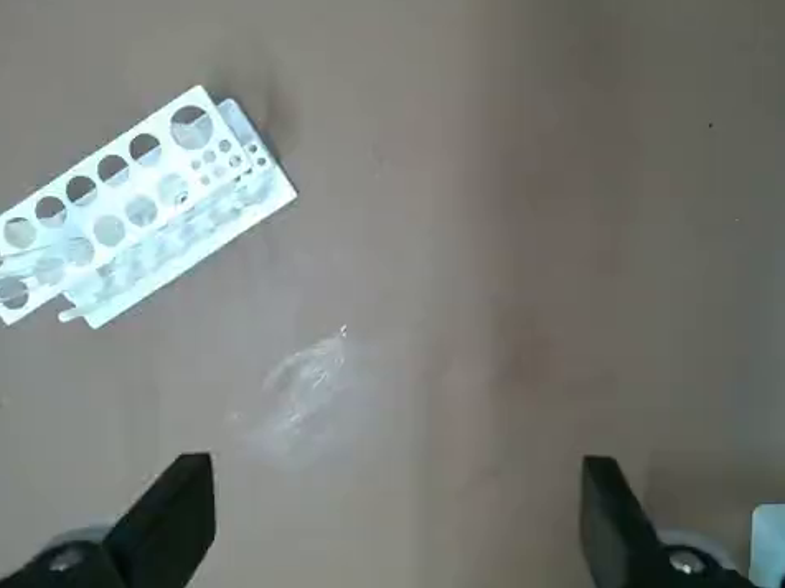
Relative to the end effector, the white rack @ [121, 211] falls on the left.
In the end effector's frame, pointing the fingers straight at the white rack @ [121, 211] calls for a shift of 23 cm left and 5 cm up.
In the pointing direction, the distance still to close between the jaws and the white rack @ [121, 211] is 31 cm.
